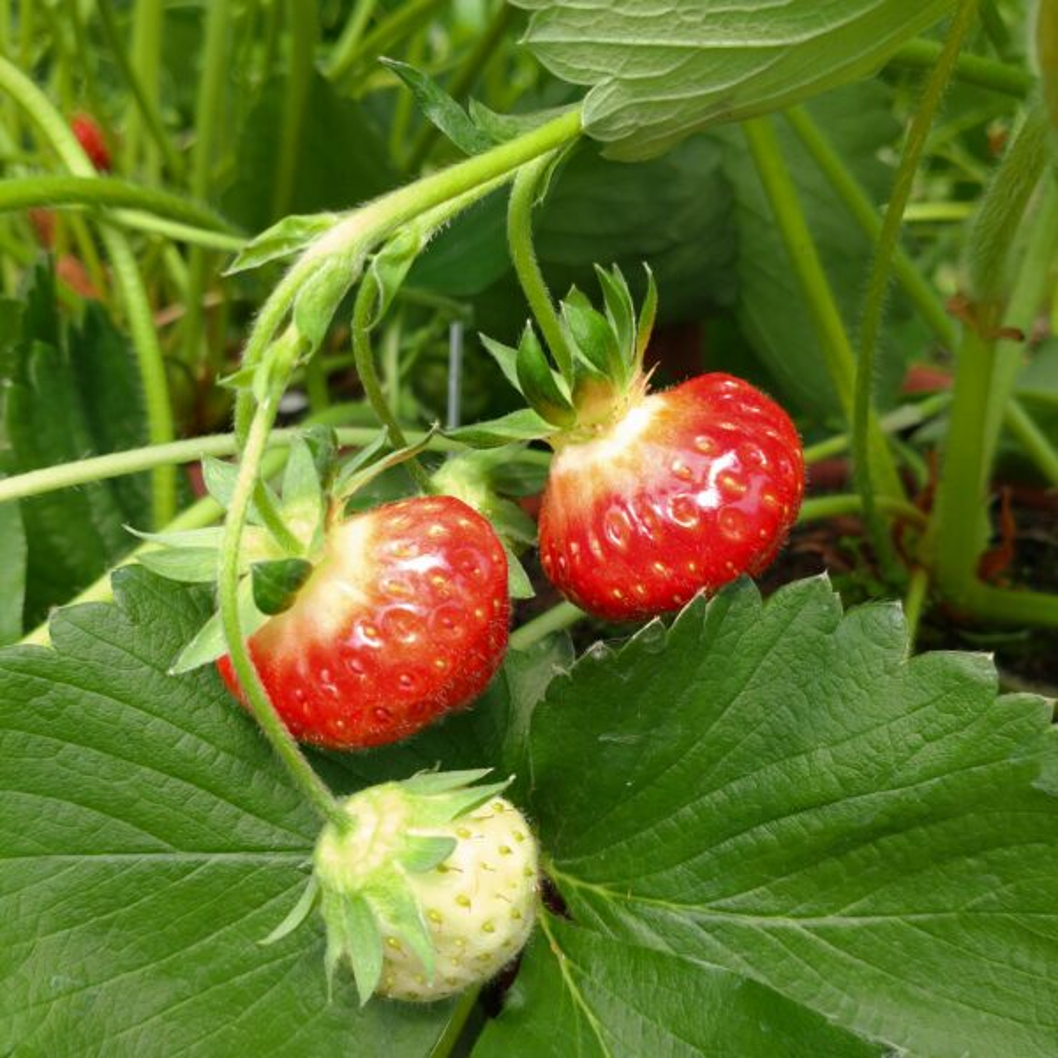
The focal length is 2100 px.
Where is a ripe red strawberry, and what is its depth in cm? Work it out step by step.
Location: (387, 626)
Opposite edges: (284, 722), (492, 531)
Size in pixels = sqrt((492 - 284)**2 + (722 - 531)**2) = 282 px
Actual size ~ 2.9 cm
Distance = focal length * actual size / size in pixels = 2100 * 2.9 / 282 = 21.6 cm
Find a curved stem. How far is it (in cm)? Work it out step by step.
Location: (237, 628)
Opposite edges: (258, 406), (325, 819)
Size in pixels = sqrt((325 - 258)**2 + (819 - 406)**2) = 418 px
Actual size ~ 3.9 cm
Distance = focal length * actual size / size in pixels = 2100 * 3.9 / 418 = 19.6 cm
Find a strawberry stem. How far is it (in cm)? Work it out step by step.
Location: (529, 260)
Opposite edges: (521, 168), (570, 385)
Size in pixels = sqrt((570 - 521)**2 + (385 - 168)**2) = 222 px
Actual size ~ 2.4 cm
Distance = focal length * actual size / size in pixels = 2100 * 2.4 / 222 = 22.7 cm
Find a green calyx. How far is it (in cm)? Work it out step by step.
Location: (383, 870)
Opposite edges: (328, 984), (441, 773)
Size in pixels = sqrt((441 - 328)**2 + (984 - 773)**2) = 239 px
Actual size ~ 2.3 cm
Distance = focal length * actual size / size in pixels = 2100 * 2.3 / 239 = 20.2 cm
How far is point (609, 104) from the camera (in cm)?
21.9
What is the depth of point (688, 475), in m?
0.23
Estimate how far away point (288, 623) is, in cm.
21.6
